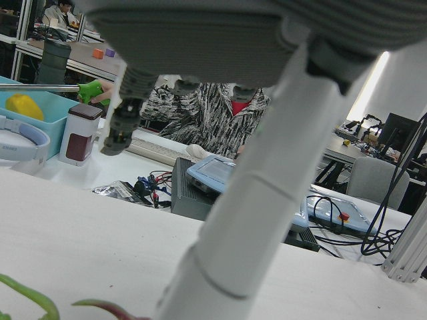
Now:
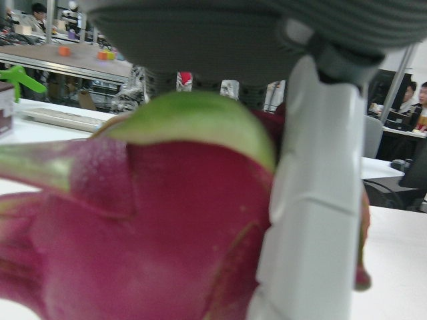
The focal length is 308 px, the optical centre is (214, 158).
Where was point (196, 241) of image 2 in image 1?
out of view
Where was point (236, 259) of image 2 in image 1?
out of view
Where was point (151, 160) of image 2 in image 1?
out of view
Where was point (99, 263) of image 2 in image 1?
out of view
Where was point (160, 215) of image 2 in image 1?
out of view
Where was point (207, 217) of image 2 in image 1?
out of view
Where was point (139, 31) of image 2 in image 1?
on the gripper
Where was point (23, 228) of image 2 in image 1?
out of view
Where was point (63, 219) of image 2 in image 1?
out of view
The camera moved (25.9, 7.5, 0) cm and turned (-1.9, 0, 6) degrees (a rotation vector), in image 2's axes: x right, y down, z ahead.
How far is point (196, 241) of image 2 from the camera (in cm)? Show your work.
In image 1: out of view, so can't triangulate
Depth by eye ≈ 7.9 cm
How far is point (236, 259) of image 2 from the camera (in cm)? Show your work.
In image 1: out of view, so can't triangulate
Depth by eye ≈ 8.1 cm
